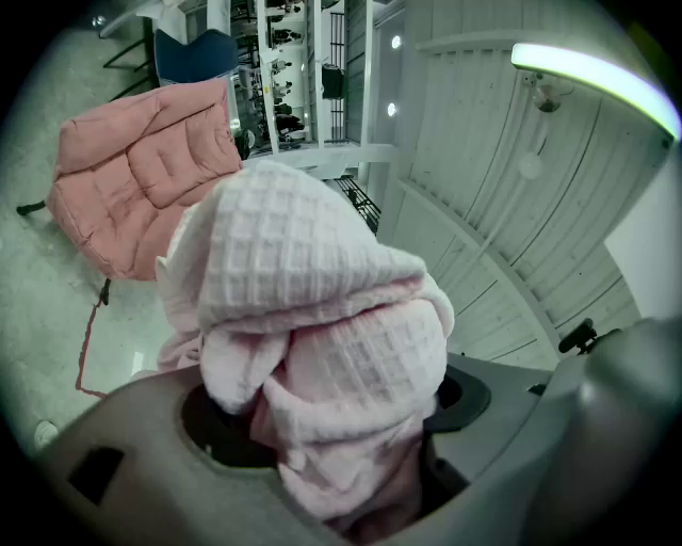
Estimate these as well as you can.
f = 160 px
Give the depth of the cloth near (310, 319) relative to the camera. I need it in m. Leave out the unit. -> 0.055
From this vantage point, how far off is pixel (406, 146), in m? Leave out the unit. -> 1.786
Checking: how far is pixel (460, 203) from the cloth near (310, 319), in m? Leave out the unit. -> 2.086
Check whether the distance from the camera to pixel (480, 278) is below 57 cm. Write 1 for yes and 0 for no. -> 0
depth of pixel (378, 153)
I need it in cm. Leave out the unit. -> 177.7
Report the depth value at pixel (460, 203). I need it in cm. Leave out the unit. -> 146.7
